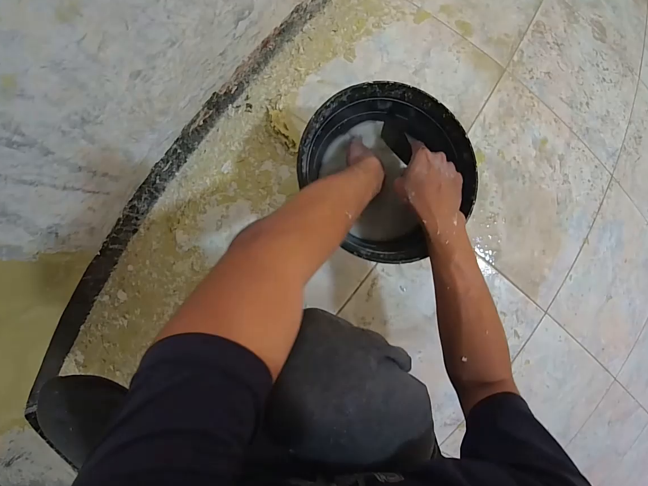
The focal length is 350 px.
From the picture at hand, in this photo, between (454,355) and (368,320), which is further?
(368,320)

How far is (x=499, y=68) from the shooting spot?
640 millimetres

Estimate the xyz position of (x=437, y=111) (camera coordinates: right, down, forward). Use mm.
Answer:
(157, -176, 431)

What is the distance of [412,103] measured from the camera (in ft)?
1.470

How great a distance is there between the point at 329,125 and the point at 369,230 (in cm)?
17.3

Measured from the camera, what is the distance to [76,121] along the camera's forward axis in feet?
1.061

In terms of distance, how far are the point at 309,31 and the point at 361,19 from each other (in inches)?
4.66

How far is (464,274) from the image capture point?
1.257ft

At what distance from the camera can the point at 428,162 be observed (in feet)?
1.341

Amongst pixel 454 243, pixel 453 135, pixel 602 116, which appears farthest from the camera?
pixel 602 116

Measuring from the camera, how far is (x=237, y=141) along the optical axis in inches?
25.75

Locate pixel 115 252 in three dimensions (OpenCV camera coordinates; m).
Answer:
(-0.433, 0.029, 0.628)

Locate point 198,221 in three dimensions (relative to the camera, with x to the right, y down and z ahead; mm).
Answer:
(-252, -41, 664)

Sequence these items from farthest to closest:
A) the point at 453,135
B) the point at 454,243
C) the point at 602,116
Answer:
the point at 602,116, the point at 453,135, the point at 454,243

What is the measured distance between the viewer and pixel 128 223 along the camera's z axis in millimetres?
611

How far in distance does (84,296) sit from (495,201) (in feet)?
2.949

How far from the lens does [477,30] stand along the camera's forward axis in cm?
63.7

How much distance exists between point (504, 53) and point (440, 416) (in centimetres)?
82.9

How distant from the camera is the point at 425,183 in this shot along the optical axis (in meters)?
0.400

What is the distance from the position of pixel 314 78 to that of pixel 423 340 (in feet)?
1.890

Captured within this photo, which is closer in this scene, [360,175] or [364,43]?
[360,175]

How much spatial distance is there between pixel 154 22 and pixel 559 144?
0.819 meters
